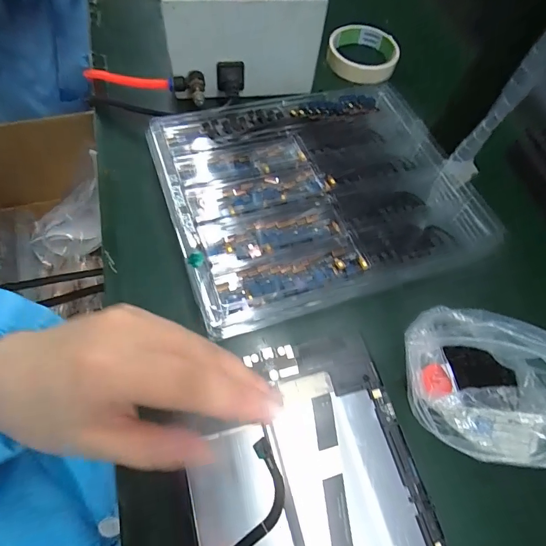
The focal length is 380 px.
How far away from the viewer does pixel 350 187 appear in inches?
13.52

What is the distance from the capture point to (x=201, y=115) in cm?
37.1

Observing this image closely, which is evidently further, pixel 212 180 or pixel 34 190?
pixel 34 190

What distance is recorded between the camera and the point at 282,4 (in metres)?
0.36

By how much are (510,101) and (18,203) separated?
2.682 feet

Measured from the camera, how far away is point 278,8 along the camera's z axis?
0.36 meters

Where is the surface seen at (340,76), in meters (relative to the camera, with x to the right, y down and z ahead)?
(0.084, -0.246, 0.470)

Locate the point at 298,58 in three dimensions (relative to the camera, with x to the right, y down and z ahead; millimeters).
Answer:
(29, -237, 414)

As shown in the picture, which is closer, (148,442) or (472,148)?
(148,442)

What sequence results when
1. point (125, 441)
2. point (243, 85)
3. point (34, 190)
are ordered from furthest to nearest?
point (34, 190) → point (243, 85) → point (125, 441)

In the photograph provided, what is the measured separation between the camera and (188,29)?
0.36 m

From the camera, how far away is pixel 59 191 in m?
0.73

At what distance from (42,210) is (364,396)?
0.77 m

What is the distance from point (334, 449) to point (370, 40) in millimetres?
496

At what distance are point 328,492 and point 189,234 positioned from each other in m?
0.21

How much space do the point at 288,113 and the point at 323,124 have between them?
0.128ft

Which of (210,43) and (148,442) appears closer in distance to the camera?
(148,442)

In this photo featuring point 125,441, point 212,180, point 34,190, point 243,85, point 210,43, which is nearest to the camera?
point 125,441

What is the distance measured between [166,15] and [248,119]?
11.5 cm

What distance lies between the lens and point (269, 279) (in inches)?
12.11

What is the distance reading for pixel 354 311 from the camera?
1.079 ft

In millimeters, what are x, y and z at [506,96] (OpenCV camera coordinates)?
(196, -148, 315)

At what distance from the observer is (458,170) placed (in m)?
0.39
